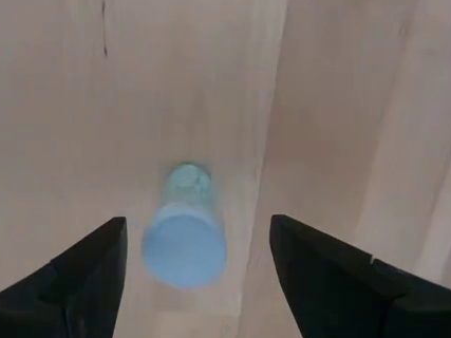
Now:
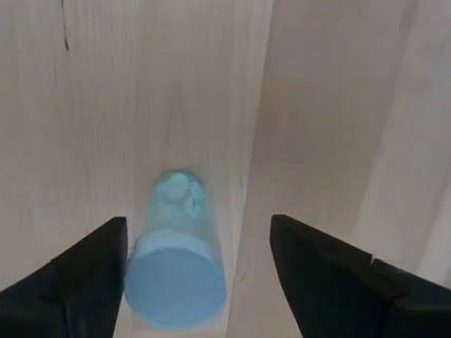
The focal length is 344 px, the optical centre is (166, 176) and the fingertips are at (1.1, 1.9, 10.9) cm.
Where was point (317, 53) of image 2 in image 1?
[324, 61]
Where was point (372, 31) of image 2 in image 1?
[373, 39]
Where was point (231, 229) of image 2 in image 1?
[244, 220]
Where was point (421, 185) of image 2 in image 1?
[419, 182]
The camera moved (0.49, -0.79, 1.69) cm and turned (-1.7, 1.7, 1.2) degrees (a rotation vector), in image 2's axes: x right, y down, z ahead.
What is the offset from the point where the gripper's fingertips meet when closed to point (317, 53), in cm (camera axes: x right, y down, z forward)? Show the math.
Same point in image 1: (324, 61)
Lens distortion: small
Corrected for the turn = (324, 61) rotated by (1.7, -1.7, -1.2) degrees = (311, 48)
Parallax in x = 311 - 317 = -6 px, too small to triangulate
Depth by eye ≈ 12.4 cm
Right of the camera = (x - centre x) · depth / focal length = (317 - 166) · 12.4 / 344 = 5.4 cm
Down from the camera = (y - centre y) · depth / focal length = (53 - 176) · 12.4 / 344 = -4.4 cm
From the fingertips = (right, down, depth) - fingertips = (5.4, -4.4, 12.4) - (1.1, 1.9, 10.9) = (4.3, -6.3, 1.5) cm
Between the fingers? no
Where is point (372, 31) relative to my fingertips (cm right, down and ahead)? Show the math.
Same point in image 1: (373, 39)
Lens distortion: small
Corrected for the turn = (373, 39) rotated by (1.7, -1.7, -1.2) degrees = (359, 25)
Parallax in x = 359 - 372 = -13 px
Pixels from centre = 359 - 166 = 193 px
Depth = (focal length · move right - pixels from centre · move ahead) / parallax = (344 · 0.49 - 193 · 1.69) / (-13) = (168.56 - 326.17) / (-13) = -157.61 / (-13) = 12.1 cm
Right of the camera = (x - centre x) · depth / focal length = (372 - 166) · 12.1 / 344 = 7.2 cm
Down from the camera = (y - centre y) · depth / focal length = (31 - 176) · 12.1 / 344 = -5.1 cm
From the fingertips = (right, down, depth) - fingertips = (7.2, -5.1, 12.1) - (1.1, 1.9, 10.9) = (6.1, -7.0, 1.2) cm
Between the fingers? no
